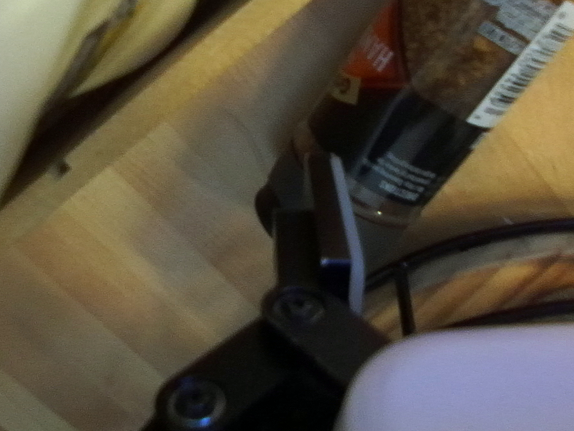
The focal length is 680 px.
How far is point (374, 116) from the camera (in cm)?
17.8
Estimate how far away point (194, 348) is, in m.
0.273
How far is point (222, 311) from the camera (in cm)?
26.2
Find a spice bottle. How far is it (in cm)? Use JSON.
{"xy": [483, 15], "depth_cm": 15.9}
